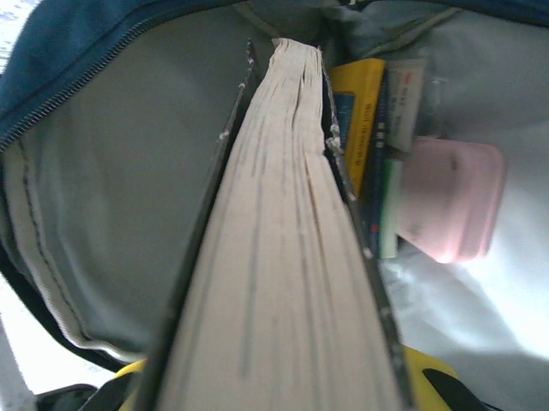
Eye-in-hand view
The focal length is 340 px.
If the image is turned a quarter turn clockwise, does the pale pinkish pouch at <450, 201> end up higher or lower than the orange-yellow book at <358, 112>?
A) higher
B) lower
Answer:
B) lower
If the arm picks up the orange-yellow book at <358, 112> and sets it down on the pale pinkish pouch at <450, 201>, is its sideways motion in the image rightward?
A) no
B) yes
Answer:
B) yes
